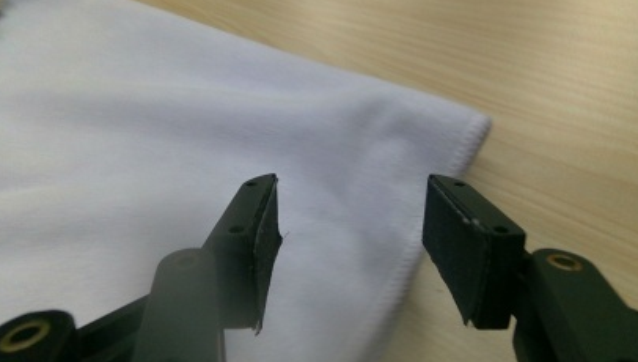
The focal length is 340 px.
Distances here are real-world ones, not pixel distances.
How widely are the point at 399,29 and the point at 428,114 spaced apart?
89 millimetres

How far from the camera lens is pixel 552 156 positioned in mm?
158

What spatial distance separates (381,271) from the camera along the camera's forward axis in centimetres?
12.9

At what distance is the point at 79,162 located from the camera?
0.19m

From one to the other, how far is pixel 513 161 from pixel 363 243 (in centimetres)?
8.4

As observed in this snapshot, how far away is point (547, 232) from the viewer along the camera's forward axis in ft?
0.46

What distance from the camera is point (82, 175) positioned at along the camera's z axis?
182mm

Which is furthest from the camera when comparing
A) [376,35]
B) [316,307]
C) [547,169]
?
[376,35]

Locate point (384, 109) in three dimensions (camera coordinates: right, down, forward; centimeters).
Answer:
(3.2, -3.5, 16.8)

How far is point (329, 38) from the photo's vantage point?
8.77 inches

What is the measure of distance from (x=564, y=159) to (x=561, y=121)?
0.076 feet

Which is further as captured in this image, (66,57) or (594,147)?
(66,57)

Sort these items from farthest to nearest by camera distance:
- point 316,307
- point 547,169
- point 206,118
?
point 206,118 → point 547,169 → point 316,307

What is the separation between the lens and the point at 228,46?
0.23m

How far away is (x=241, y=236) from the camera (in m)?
0.07

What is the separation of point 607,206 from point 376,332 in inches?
4.38

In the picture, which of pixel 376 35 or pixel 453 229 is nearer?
pixel 453 229

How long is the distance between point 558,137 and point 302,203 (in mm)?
128

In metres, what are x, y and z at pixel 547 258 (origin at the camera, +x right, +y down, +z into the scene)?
(0.045, 0.015, 0.066)

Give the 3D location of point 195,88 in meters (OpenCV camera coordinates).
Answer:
(-0.075, -0.056, 0.207)

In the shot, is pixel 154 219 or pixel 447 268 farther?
pixel 154 219

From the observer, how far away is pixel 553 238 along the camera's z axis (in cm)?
13.8

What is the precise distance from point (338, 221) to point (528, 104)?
0.12 m
